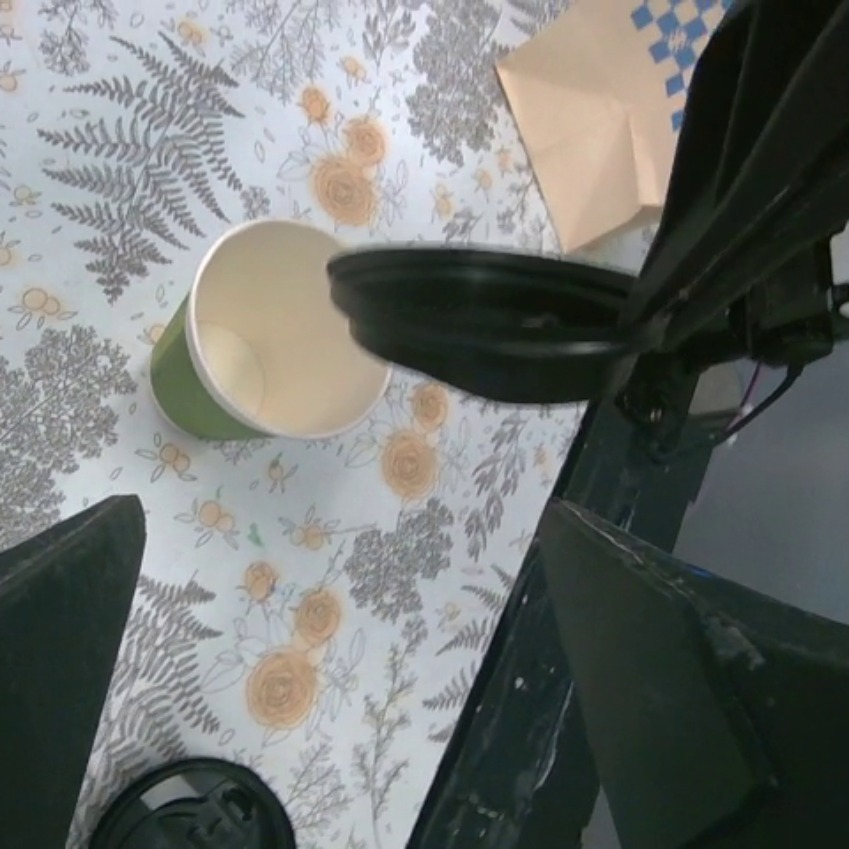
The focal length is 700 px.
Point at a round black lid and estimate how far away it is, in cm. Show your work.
Location: (204, 803)
Endpoints: (112, 803), (280, 803)
Apparent span = 280 − 112 = 168 px
Real span ≈ 7.5 cm
Depth = focal length × real span ÷ apparent span = 700 × 7.5 ÷ 168 = 31.2 cm
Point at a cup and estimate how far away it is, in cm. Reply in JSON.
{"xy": [259, 358], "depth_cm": 37.7}
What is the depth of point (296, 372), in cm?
34.4
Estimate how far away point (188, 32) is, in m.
0.39
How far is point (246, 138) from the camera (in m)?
0.40
